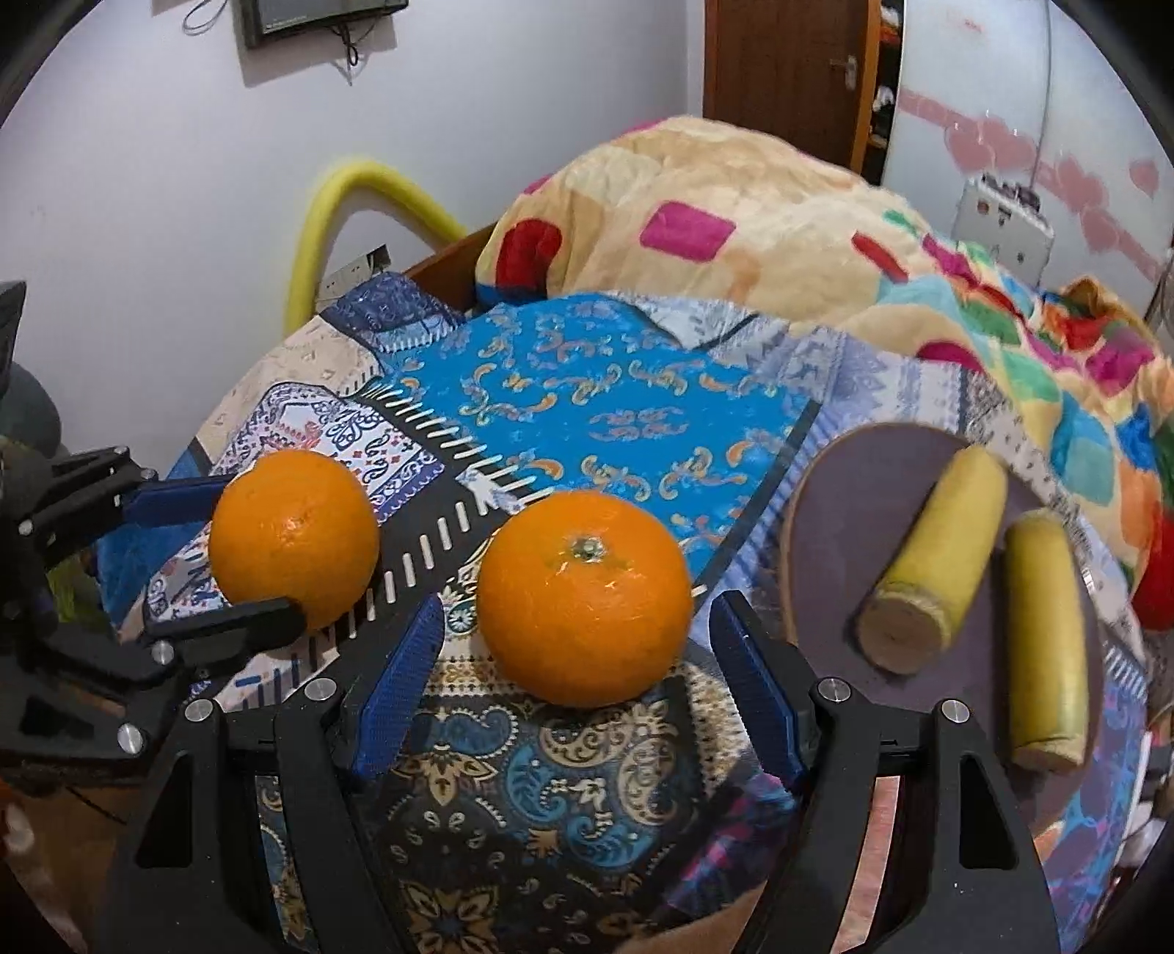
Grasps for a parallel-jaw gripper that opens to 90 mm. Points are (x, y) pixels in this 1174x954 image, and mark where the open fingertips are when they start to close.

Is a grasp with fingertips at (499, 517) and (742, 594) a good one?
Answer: Yes

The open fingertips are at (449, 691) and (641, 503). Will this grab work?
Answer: Yes

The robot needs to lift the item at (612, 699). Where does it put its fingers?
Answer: [[451, 620], [718, 603]]

